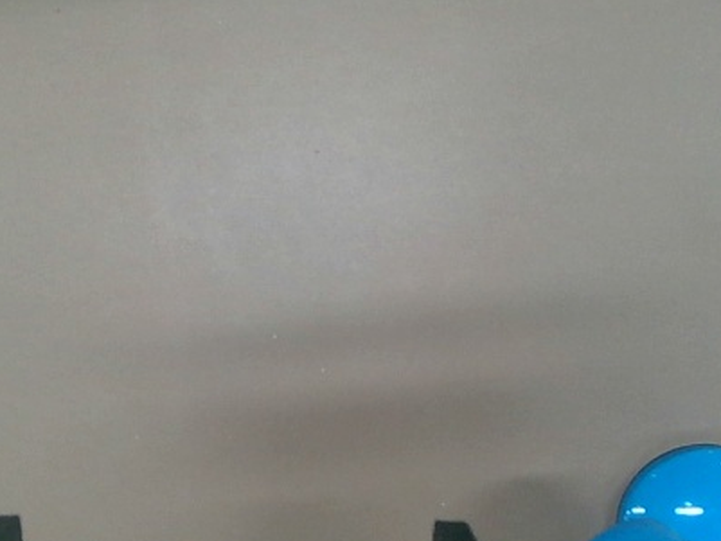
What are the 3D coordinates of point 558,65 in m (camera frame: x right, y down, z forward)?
(0.159, -0.167, 0.590)

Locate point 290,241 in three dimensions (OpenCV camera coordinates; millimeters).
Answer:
(-60, -24, 582)

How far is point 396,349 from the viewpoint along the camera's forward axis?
0.592 m

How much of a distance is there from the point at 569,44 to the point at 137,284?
40.8 centimetres

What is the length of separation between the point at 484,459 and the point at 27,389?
1.302 feet

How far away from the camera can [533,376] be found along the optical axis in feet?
1.969

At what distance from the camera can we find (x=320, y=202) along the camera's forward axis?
0.583m

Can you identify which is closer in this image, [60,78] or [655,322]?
[60,78]

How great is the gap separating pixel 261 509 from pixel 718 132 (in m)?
0.492

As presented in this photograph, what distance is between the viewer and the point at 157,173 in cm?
57.3

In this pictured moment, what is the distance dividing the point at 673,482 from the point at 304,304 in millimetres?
339

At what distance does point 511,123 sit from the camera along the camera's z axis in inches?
23.22

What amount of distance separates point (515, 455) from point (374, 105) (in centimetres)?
31.7

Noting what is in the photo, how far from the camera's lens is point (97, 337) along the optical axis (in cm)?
57.5

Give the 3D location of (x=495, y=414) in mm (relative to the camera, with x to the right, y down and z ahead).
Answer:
(112, 121, 599)

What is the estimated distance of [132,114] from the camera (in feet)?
1.869

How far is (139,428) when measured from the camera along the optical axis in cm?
58.1

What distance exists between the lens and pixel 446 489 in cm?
59.9

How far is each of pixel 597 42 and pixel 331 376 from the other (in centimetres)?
35.0
